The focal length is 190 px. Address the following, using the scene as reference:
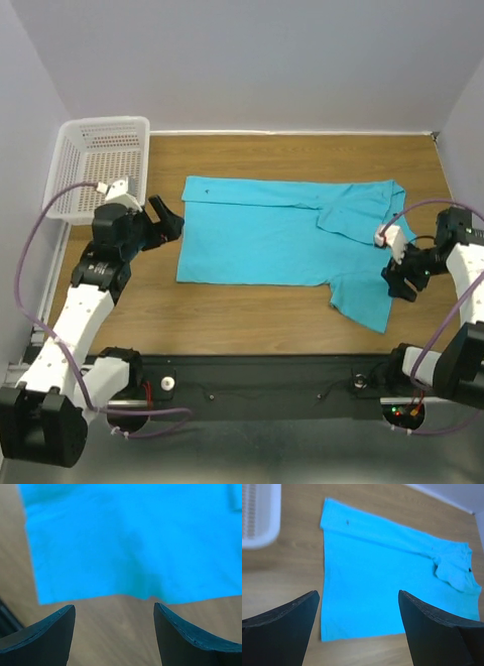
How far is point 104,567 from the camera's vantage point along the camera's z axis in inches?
9.01

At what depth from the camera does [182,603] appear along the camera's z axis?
0.786 feet

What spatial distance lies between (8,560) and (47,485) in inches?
3.90

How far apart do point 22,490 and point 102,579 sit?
12.9 cm

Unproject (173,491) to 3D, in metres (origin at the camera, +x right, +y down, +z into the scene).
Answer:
(0.054, -0.087, 0.203)

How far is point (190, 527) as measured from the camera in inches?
8.41

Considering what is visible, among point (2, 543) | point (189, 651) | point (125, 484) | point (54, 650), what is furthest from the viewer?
point (2, 543)

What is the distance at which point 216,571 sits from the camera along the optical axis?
227 mm

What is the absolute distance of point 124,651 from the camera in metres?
0.266

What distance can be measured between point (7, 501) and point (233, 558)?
260 mm

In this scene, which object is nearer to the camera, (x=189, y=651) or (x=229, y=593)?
(x=189, y=651)

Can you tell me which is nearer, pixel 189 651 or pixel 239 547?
pixel 189 651

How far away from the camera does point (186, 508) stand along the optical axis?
0.208 meters

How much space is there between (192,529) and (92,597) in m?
0.141

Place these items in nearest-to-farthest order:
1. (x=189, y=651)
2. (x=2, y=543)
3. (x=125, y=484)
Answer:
1. (x=189, y=651)
2. (x=125, y=484)
3. (x=2, y=543)

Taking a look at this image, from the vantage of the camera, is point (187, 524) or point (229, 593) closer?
point (187, 524)

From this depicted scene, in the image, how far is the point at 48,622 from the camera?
0.103m

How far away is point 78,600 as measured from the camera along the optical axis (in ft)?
0.799

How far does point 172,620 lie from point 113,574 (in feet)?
0.442

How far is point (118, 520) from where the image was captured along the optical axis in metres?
0.213

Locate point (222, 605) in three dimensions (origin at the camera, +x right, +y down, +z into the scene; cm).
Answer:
(13.0, 3.9, 24.3)

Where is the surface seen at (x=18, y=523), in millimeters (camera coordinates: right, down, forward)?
(-115, -58, 216)

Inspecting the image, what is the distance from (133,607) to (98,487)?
0.475 ft
